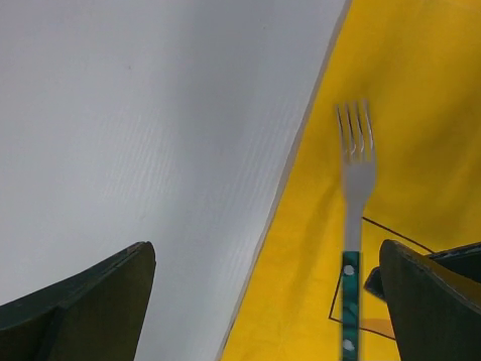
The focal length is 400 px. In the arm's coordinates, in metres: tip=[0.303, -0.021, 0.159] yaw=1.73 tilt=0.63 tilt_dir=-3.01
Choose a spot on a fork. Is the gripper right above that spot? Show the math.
Fork: pixel (357, 145)
Going straight down, the gripper lands at: (264, 181)
Error right in the image ≈ 0.066 m
Error up in the image ≈ 0.026 m
Image right, in the arm's axes = (cos(yaw), sin(yaw)) = (cos(1.73), sin(1.73)) = (-0.159, 0.987)
Image up, in the arm's axes = (-sin(yaw), cos(yaw)) = (-0.987, -0.159)
Move = error right * image right + error up * image up = 0.066 * (-0.159, 0.987) + 0.026 * (-0.987, -0.159) = (-0.036, 0.061) m
Goal = tip + move = (0.303, -0.021) + (-0.036, 0.061) = (0.267, 0.040) m
Distance to move = sqrt((-0.036)^2 + 0.061^2) = 0.071 m
Lined up (within 0.02 m)? 0.071 >= 0.02, so no
